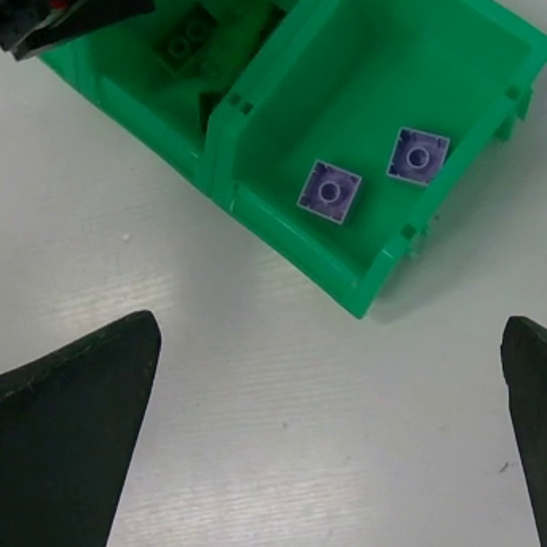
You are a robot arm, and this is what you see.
(1) Quick check: is the purple lego @ (327,196) less than 16 millimetres wide? Answer yes or no.
Solution: No.
(2) in the photo, does the green tray @ (385,45) have to go down or up to get to the purple lego @ (327,196)?
Solution: down
